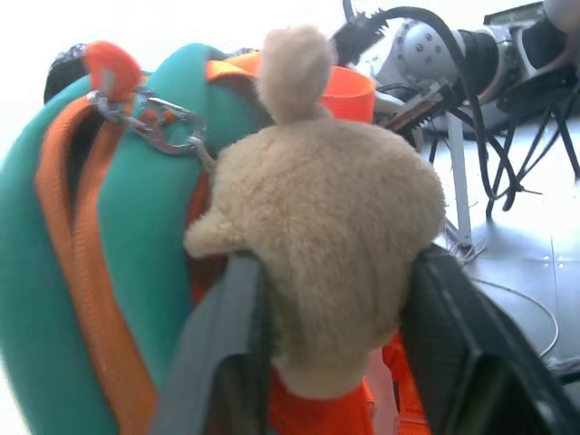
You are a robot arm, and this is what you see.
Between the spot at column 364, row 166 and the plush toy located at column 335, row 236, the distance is 1.8 cm.
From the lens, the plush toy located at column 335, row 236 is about 7.7 cm away.
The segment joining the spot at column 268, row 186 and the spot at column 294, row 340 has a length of 3.7 cm.
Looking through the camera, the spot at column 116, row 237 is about 8.6 cm away.
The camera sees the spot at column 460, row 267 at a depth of 7.4 cm.
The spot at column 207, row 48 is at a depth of 12.0 cm.
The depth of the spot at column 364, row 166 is 8.2 cm.
